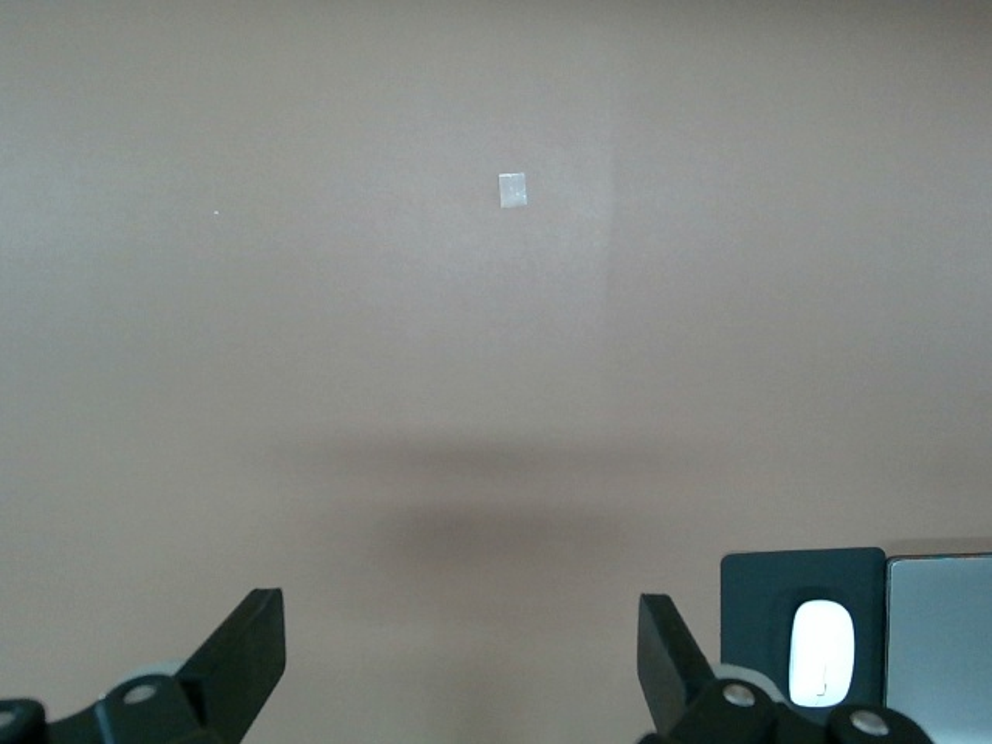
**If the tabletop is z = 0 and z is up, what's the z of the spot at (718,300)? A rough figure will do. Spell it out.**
zero centimetres

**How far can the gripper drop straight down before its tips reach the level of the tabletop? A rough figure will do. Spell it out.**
forty-one centimetres

